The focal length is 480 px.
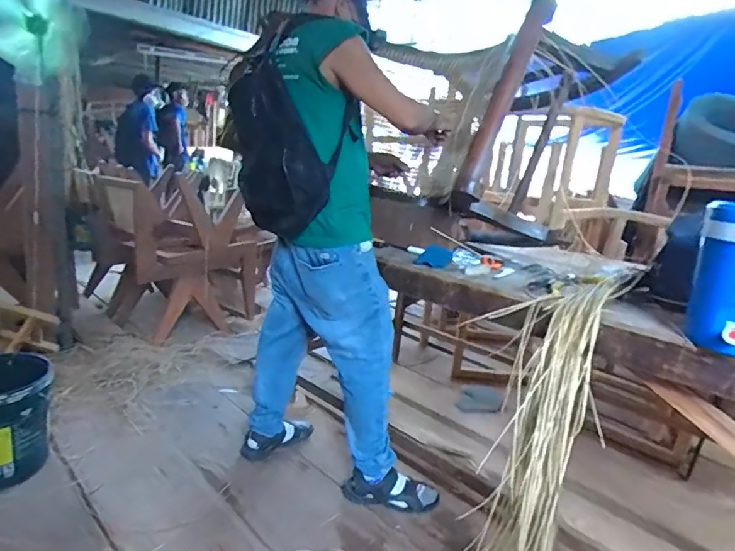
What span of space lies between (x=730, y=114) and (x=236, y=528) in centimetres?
266.1

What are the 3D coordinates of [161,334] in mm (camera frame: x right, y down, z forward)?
(-1058, 304, 2383)

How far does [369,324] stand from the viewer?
1400 mm

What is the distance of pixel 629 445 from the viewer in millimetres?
1892

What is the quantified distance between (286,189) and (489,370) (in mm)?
1381

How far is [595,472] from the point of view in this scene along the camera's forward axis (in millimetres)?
1971

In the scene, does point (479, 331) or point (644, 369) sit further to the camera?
point (479, 331)

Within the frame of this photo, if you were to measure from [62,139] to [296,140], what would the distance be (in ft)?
5.104

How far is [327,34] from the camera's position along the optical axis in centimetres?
124.0

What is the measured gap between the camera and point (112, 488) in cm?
146.2

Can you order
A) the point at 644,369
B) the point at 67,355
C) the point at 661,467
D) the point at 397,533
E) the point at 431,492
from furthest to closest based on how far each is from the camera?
the point at 67,355 → the point at 661,467 → the point at 431,492 → the point at 397,533 → the point at 644,369

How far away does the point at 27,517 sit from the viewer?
4.374 ft

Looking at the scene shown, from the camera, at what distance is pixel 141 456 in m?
1.565

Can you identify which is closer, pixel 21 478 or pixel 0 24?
pixel 21 478

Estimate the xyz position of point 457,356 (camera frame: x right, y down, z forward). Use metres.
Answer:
(0.437, 0.397, 2.345)

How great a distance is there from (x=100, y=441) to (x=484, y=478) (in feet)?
4.299

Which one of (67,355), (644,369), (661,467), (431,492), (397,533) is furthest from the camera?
(67,355)

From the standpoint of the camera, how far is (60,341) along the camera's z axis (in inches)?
88.00

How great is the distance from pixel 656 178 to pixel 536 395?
1838mm

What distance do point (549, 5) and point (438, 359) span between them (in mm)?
1645

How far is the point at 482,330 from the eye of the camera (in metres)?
2.310

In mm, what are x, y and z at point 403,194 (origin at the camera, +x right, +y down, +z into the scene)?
(130, -303, 1789)

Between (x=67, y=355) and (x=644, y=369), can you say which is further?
(x=67, y=355)
